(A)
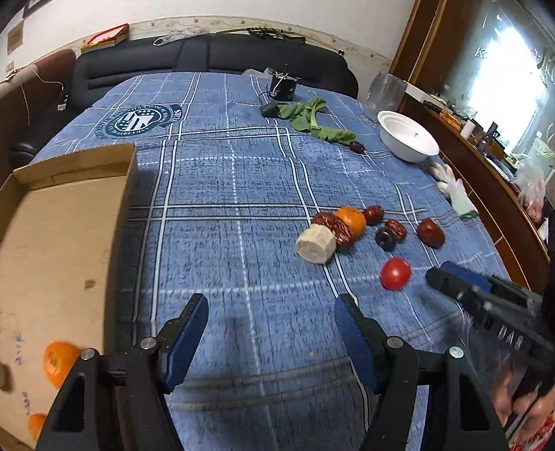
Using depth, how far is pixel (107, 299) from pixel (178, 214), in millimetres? Somewhere around 107 mm.
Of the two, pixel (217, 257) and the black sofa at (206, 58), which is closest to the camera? It looks like pixel (217, 257) is nearer.
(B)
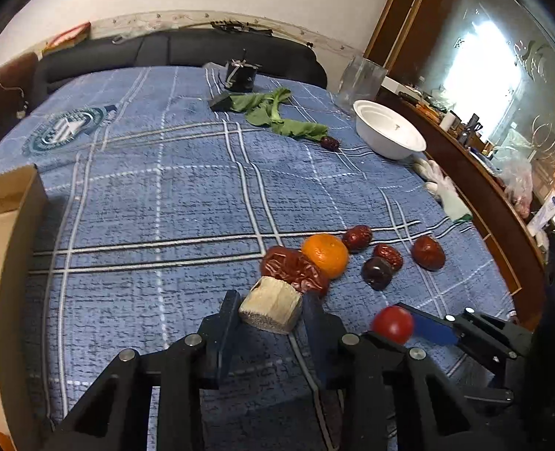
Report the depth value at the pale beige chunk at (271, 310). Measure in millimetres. Depth: 103 mm.
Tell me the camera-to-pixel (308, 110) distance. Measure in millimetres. That's 390 mm.
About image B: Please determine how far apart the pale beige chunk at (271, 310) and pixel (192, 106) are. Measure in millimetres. approx 298 mm
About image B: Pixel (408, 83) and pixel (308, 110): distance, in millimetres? Looks like 949 mm.
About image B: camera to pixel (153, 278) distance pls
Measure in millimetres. About 118 mm.
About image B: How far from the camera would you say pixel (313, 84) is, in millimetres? I'd say 1097 mm.
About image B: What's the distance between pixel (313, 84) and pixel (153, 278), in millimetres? Just about 1315 mm.
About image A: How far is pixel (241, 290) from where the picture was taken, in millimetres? It's roughly 162 mm from the lens.
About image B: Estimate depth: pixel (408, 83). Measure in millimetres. It's roughly 862 mm from the lens.
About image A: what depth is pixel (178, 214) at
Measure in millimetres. Its depth is about 193 mm.
